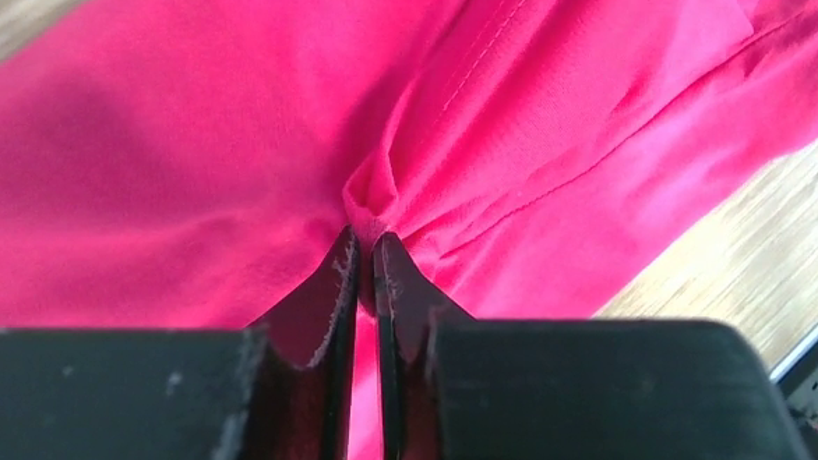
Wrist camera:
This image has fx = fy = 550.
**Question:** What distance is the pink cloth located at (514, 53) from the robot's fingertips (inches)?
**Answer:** 2.8

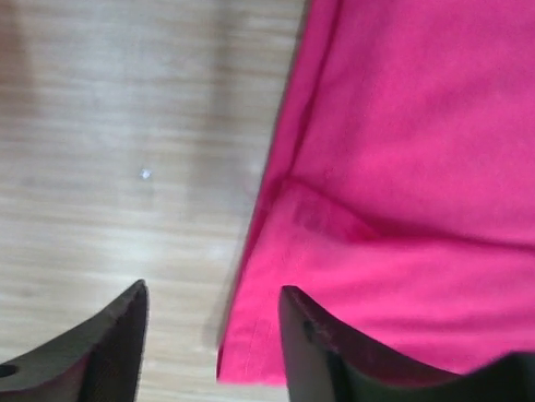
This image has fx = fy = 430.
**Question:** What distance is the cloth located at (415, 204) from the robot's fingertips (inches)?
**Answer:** 3.2

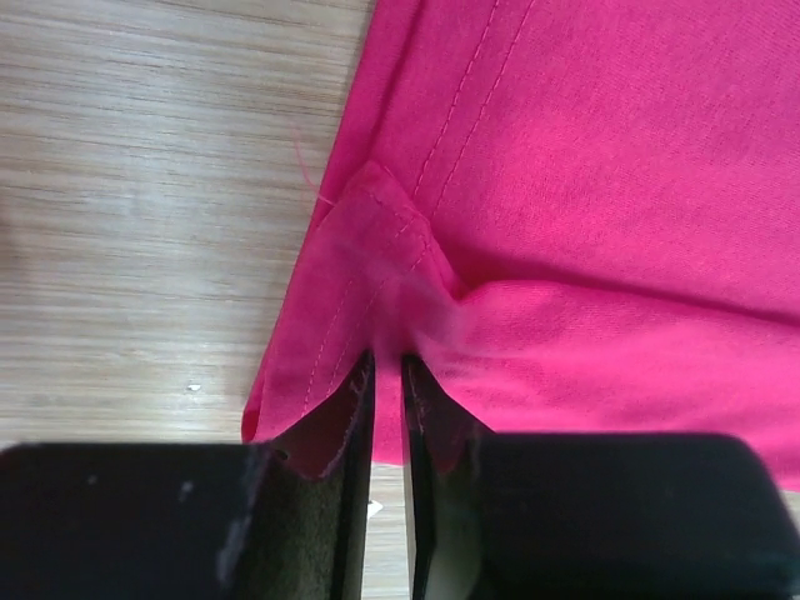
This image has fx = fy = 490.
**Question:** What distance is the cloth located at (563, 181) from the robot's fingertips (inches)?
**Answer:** 2.8

